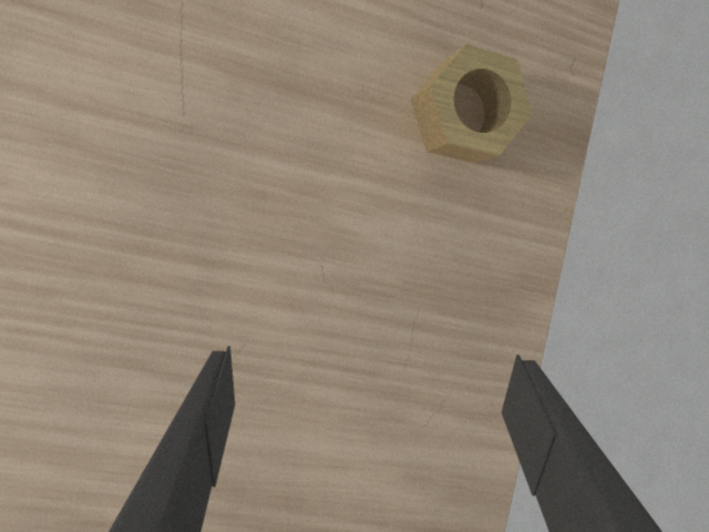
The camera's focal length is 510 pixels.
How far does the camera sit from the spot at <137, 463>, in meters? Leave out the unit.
0.193
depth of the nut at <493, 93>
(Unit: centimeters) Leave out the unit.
21.3
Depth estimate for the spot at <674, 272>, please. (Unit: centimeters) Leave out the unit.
107.9
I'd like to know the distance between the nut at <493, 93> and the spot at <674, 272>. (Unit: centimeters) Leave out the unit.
105.5
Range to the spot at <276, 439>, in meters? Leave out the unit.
0.207
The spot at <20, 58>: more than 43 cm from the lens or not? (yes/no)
No.
